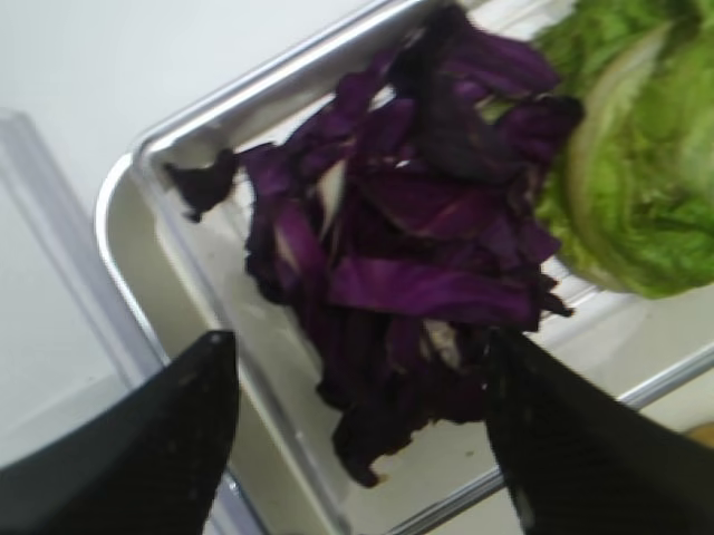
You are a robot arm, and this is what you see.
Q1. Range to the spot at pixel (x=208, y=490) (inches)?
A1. Its depth is about 4.0 inches.

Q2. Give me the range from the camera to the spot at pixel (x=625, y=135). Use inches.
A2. The depth is 6.7 inches.

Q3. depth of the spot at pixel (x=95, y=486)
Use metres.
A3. The camera is 0.062 metres from the spot at pixel (x=95, y=486).

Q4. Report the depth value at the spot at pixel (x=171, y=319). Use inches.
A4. Depth: 7.3 inches.

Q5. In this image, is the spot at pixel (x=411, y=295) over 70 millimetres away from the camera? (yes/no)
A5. Yes

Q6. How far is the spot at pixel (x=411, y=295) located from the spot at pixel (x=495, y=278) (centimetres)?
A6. roughly 2.9 centimetres

